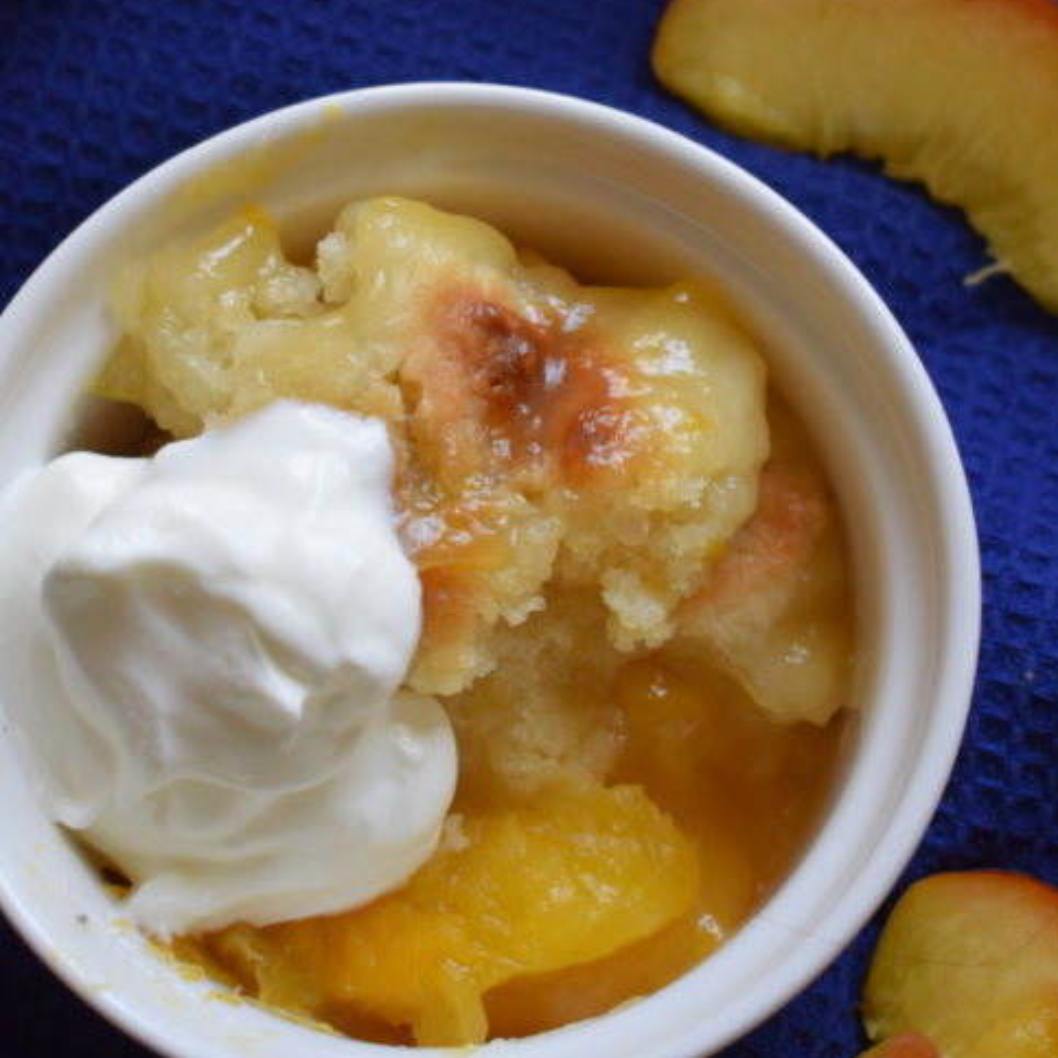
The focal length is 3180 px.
The peach cobbler lies at roughly 27.9 centimetres from the camera.
Between the surface at column 846, row 211 and the surface at column 636, row 875, the one lying at greater depth is the surface at column 846, row 211.
Measured point to point, the peach cobbler at pixel column 537, row 601 and the whipped cream dollop at pixel column 220, row 667 are 2.9 centimetres apart.
The white ramekin at pixel column 590, row 228 appears at a camera distance of 30.0 centimetres.
